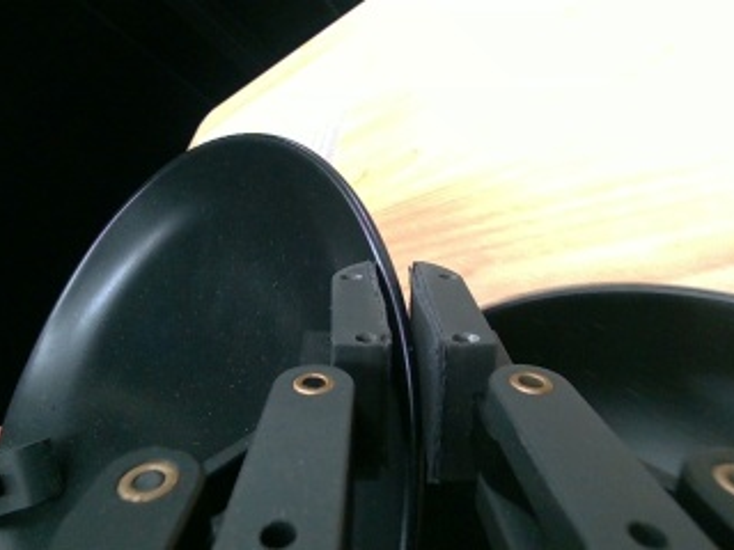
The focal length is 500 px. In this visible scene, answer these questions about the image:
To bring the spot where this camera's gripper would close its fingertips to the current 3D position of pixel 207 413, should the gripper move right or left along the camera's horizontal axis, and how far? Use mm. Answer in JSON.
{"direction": "left", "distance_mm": 66}

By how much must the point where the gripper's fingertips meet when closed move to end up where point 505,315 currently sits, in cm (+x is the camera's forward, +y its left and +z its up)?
(5.3, -4.0, -0.7)

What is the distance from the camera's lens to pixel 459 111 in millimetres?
296

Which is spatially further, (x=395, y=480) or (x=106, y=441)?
(x=106, y=441)

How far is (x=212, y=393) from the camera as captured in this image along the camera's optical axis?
187 mm

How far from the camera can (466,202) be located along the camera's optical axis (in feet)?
0.836

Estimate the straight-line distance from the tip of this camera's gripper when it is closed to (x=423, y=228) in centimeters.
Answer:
16.0

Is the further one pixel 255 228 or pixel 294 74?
pixel 294 74

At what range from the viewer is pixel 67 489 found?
0.204 metres

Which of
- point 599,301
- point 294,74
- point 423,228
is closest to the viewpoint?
point 599,301

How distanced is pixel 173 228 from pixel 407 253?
0.386 ft

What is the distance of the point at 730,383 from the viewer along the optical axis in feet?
0.436

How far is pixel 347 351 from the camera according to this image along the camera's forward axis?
0.077m

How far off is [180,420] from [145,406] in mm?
22

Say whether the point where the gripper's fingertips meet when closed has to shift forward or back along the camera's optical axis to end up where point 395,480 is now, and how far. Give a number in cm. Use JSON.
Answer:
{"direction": "back", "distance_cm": 2.5}

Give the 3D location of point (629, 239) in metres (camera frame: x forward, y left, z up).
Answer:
(0.188, -0.098, 0.013)

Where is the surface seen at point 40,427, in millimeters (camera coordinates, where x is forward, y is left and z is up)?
(218, 147, -69)

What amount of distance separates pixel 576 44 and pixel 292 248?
190mm

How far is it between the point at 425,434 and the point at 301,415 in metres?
0.030

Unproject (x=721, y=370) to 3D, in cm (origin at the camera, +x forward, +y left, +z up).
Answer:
(13.3, -9.3, -2.5)

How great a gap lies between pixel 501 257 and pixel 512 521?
0.553 feet

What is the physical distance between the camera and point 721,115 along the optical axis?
0.613ft

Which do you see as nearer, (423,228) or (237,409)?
(237,409)

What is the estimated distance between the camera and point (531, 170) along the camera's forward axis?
0.775 feet

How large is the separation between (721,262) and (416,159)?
0.576 feet

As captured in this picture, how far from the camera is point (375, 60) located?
1.332ft

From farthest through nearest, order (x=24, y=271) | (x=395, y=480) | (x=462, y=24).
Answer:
(x=24, y=271), (x=462, y=24), (x=395, y=480)
